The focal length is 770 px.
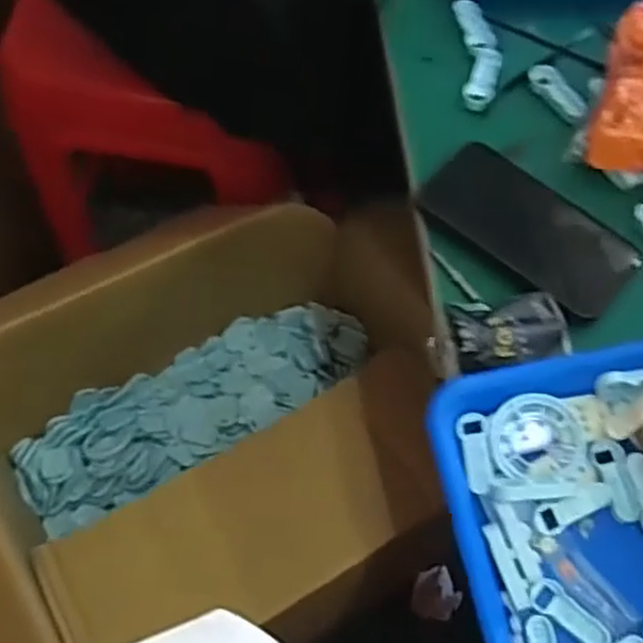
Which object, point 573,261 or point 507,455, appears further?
point 573,261

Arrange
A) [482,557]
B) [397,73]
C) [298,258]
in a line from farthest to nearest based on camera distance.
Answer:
[298,258] > [397,73] > [482,557]

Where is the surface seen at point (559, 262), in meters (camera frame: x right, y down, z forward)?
(0.189, -0.044, 0.611)

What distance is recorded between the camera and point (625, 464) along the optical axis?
44.7cm

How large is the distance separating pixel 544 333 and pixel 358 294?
0.409 meters

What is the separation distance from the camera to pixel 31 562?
0.631m

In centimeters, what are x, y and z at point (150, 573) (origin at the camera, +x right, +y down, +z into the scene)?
(-13.9, 20.7, 61.6)

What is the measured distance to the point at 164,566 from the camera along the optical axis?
2.032ft

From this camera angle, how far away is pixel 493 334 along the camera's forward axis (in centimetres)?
46.7

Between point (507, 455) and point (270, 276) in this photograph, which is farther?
point (270, 276)

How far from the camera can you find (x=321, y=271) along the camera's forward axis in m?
0.876

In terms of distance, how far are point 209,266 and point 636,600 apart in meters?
0.536

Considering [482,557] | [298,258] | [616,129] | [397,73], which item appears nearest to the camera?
[482,557]

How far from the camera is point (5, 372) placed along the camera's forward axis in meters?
0.756

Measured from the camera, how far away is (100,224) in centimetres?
134.1

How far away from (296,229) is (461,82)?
26.7 centimetres

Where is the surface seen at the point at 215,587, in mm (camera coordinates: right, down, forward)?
(-85, 215, 603)

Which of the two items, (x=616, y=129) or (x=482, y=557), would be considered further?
(x=616, y=129)

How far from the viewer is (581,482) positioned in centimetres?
44.7

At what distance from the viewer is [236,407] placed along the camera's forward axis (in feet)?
2.953

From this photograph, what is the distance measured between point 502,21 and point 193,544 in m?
0.476

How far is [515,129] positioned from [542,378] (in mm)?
202

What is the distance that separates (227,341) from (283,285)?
9.6 cm
